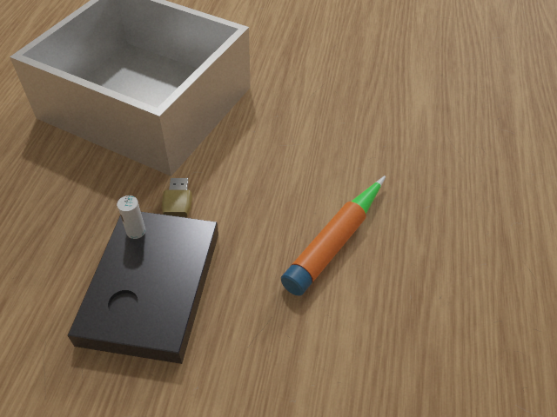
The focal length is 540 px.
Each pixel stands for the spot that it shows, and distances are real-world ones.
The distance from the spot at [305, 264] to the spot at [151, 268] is 8.9 cm.
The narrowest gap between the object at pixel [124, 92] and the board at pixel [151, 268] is 4.4 cm.
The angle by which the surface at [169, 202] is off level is 2 deg.
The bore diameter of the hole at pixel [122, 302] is 1.6 cm.
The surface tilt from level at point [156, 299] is 0 deg.
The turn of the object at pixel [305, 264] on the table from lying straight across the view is 53 deg.
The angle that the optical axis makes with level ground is 51 deg.
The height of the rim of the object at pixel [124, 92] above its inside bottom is 5.0 cm.
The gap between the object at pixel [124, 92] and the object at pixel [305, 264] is 11.4 cm.
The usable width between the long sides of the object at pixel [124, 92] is 10.1 cm.
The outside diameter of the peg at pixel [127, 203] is 1.2 cm.
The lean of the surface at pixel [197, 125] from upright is 0 deg.
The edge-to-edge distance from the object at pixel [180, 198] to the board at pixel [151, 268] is 0.7 cm.
